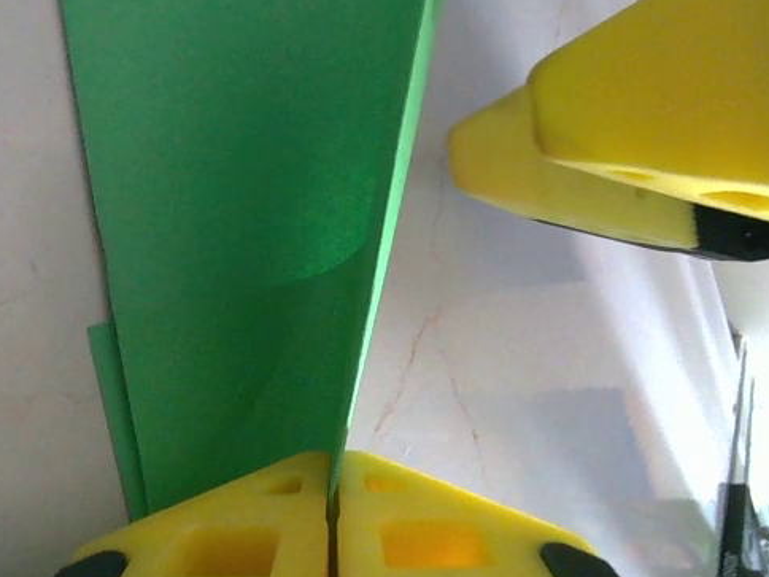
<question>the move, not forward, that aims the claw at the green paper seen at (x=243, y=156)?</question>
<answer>Left: 0.017 metres, then up: 0.037 metres.</answer>
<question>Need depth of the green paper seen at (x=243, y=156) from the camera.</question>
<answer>0.118 metres.</answer>
